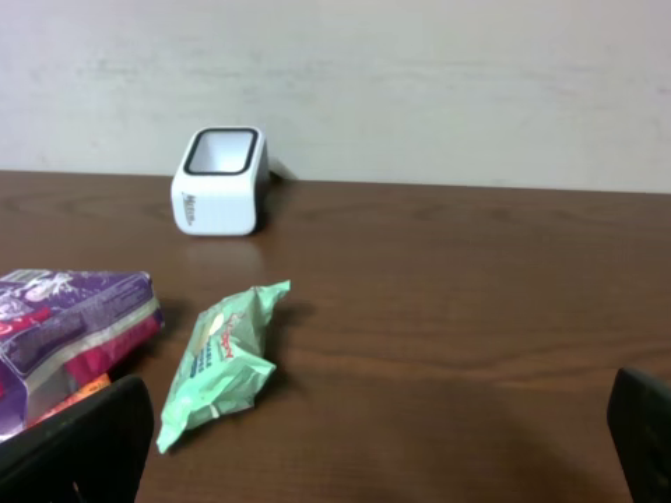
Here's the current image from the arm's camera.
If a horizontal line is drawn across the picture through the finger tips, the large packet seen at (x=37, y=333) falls above it.
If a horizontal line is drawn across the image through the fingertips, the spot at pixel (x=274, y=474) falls below it.
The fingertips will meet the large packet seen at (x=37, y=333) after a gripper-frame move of 190mm to the left, 76mm down and 137mm forward.
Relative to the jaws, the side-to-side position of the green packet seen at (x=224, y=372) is 87mm to the left.
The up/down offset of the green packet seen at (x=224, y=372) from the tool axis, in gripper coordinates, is 103mm down.
